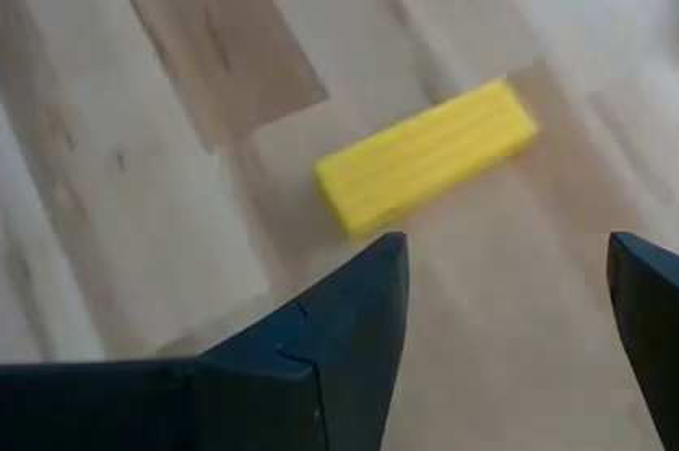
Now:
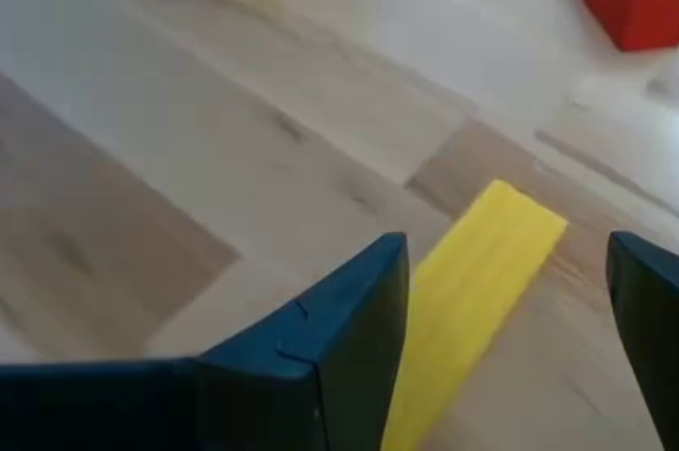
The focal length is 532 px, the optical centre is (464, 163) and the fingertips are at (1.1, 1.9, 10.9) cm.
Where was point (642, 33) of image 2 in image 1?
out of view
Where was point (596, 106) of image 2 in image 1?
[652, 92]
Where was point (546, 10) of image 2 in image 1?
out of view
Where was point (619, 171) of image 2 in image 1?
[642, 154]
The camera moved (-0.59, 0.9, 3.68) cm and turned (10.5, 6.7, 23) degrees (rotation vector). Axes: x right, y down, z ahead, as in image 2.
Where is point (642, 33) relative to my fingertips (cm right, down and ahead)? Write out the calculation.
Match in image 1: out of view, so can't triangulate
Depth by eye: about 21.4 cm
Right of the camera = (x - centre x) * depth / focal length = (642 - 464) * 21.4 / 532 = 7.2 cm
Down from the camera = (y - centre y) * depth / focal length = (33 - 163) * 21.4 / 532 = -5.2 cm
Offset = (right, down, depth) - fingertips = (7.2, -5.2, 21.4) - (1.1, 1.9, 10.9) = (6.1, -7.1, 10.5) cm
Between the fingers? no
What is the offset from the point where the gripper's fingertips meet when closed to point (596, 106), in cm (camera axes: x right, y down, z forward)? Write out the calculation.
Match in image 1: (652, 92)
Lens distortion: small
With the camera's turn undone = (652, 92) rotated by (-10.5, -6.7, -23) degrees = (562, 136)
Shift in x = 562 - 596 = -34 px
Pixels from centre = 562 - 464 = 98 px
Depth = (focal length * move right - pixels from centre * move ahead) / shift = (532 * (-0.59) - 98 * 3.68) / (-34) = (-313.88 - 360.64) / (-34) = -674.52 / (-34) = 19.8 cm
Right of the camera = (x - centre x) * depth / focal length = (596 - 464) * 19.8 / 532 = 4.9 cm
Down from the camera = (y - centre y) * depth / focal length = (106 - 163) * 19.8 / 532 = -2.1 cm
Offset = (right, down, depth) - fingertips = (4.9, -2.1, 19.8) - (1.1, 1.9, 10.9) = (3.8, -4.0, 8.9) cm
Between the fingers? no
